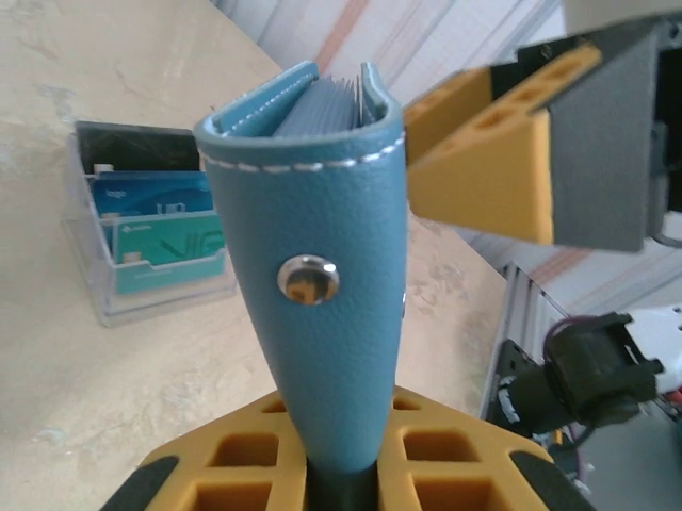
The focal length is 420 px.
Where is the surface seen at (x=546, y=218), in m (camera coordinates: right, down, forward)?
(0.056, -0.009, 0.110)

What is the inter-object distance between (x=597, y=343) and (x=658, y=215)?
0.297 meters

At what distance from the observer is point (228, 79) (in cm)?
56.1

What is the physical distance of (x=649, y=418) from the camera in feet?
2.111

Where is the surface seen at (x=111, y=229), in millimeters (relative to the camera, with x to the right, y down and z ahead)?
(-148, -15, 271)

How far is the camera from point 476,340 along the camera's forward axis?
51.3cm

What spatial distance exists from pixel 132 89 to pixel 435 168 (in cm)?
43.0

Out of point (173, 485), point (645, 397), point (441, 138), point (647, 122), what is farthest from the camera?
point (645, 397)

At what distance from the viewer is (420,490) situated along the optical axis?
2.24 inches

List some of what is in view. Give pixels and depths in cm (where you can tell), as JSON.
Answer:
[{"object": "clear plastic box", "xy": [96, 287]}, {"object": "slate-blue card holder", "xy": [321, 235], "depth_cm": 4.3}]

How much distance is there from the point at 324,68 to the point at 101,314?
0.582 meters

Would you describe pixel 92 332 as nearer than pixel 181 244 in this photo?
Yes

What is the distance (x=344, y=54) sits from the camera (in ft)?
2.266

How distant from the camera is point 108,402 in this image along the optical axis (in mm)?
251

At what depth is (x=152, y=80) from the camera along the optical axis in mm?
467

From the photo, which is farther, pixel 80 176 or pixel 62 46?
pixel 62 46

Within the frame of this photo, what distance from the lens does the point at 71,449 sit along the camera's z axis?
0.744ft

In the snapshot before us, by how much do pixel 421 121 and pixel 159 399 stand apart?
235 mm
